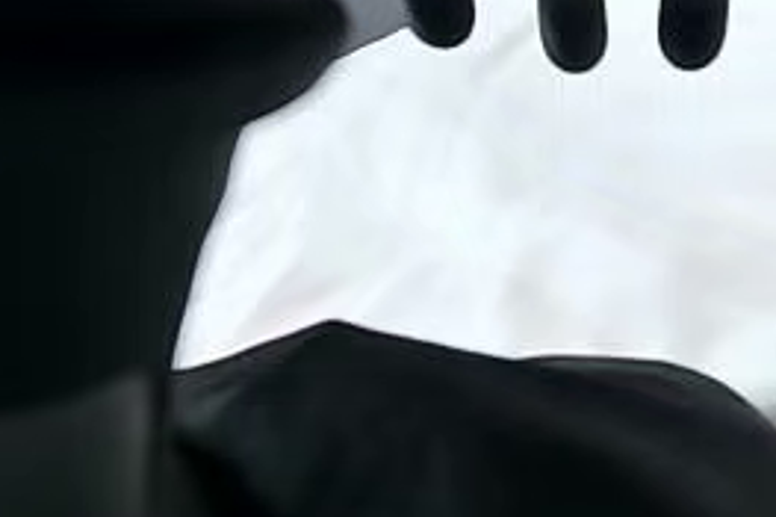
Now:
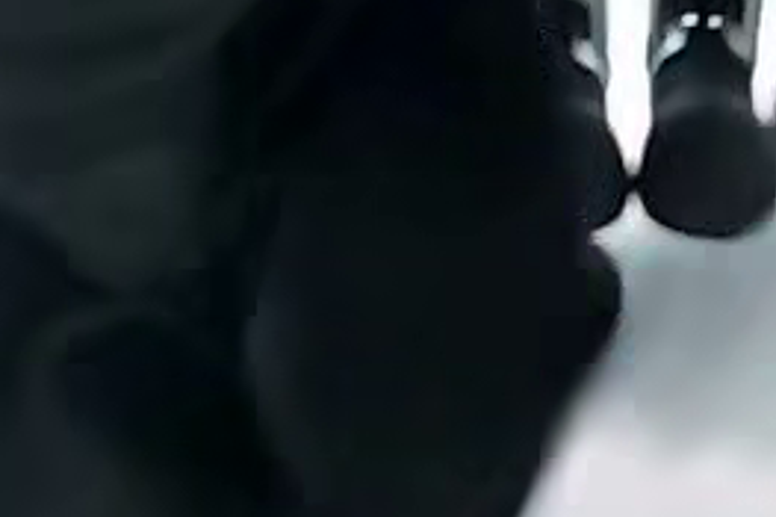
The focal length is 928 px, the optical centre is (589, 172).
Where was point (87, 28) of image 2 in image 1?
on the gripper
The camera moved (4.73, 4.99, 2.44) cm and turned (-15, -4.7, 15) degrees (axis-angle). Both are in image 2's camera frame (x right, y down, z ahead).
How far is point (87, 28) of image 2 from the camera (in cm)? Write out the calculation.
Match in image 1: it moves with the camera, so can't triangulate
Depth ≈ 6.5 cm
